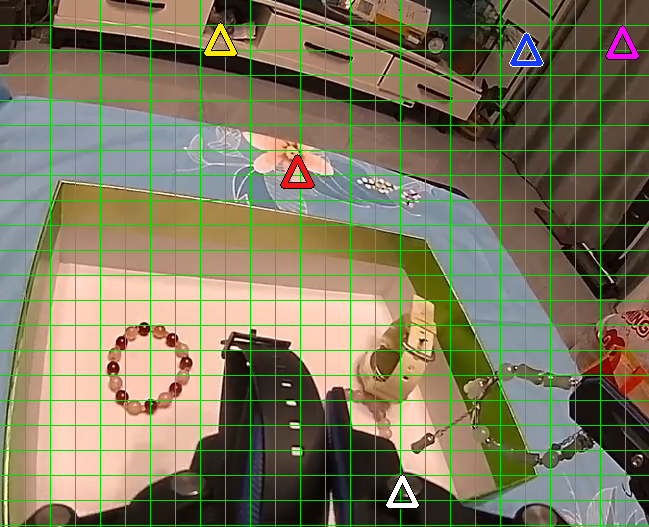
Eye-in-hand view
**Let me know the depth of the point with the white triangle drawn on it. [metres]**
0.08 m

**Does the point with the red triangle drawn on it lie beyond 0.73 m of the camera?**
No

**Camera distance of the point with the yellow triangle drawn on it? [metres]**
1.59 m

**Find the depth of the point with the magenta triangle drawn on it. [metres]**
1.85 m

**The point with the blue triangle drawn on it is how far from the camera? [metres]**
2.29 m

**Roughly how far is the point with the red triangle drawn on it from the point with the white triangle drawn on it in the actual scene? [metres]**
0.44 m

